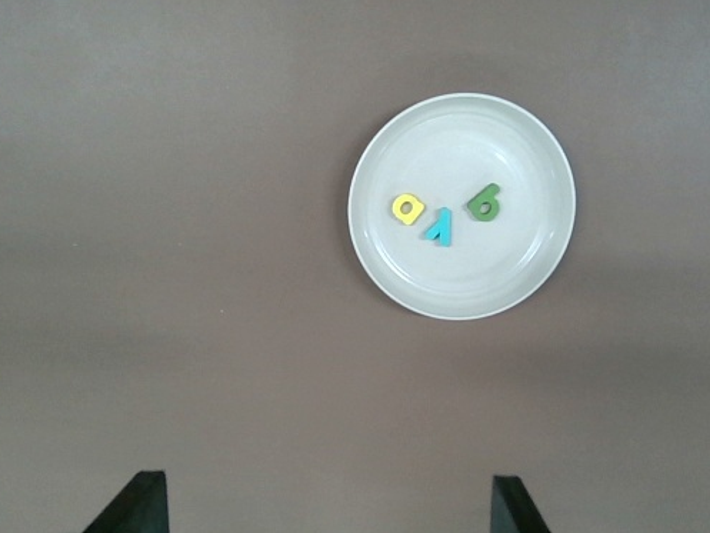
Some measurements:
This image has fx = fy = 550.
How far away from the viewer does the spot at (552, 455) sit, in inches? The depth of the spot at (552, 455) is 21.7 inches.
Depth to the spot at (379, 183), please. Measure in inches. Seen from the camera, the spot at (379, 183) lies at a depth of 19.5 inches.
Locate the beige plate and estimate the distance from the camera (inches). (382, 247), 20.0 inches
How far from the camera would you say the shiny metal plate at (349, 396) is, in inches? I can't find the shiny metal plate in this picture.
